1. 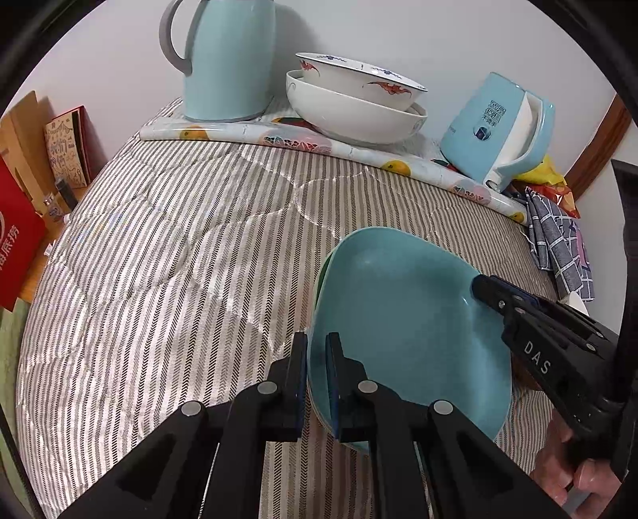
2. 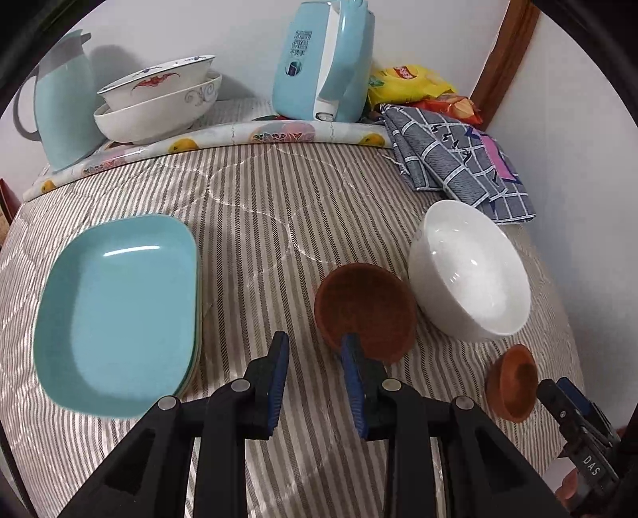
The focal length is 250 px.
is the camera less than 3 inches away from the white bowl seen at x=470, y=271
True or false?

false

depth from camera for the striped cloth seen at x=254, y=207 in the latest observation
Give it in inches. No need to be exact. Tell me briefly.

About 9 inches from the camera.

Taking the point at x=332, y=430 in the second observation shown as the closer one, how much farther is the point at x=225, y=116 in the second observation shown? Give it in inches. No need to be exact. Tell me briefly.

It's 6 inches deeper.

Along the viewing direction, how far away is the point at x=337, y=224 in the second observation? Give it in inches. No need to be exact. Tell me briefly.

Looks like 9 inches.

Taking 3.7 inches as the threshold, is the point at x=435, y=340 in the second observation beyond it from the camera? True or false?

true

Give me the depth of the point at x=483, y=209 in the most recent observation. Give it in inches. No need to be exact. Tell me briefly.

About 11 inches from the camera.

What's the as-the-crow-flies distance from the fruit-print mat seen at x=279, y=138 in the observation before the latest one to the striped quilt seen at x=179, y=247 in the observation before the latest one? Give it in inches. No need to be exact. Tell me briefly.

Best guess: 6 inches.

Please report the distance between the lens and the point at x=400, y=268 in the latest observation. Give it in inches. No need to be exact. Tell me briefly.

The point at x=400, y=268 in the latest observation sits about 8 inches away.

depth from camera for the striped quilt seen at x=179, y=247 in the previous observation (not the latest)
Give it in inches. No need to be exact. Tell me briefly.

Its depth is about 7 inches.

